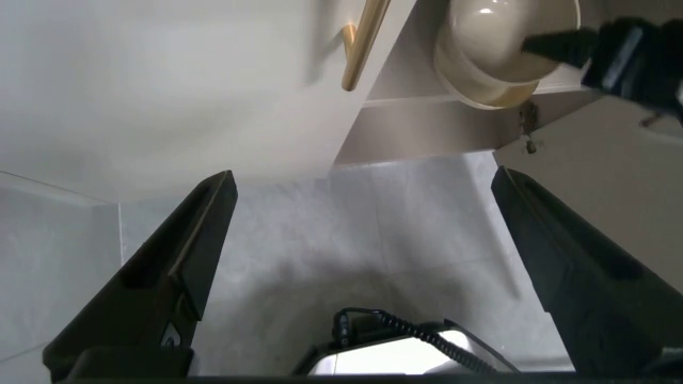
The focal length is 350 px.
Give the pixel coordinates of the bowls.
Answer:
[496,48]

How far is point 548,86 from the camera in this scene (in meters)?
0.486

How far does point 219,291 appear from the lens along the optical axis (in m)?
0.737

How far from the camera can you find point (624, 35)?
0.234m
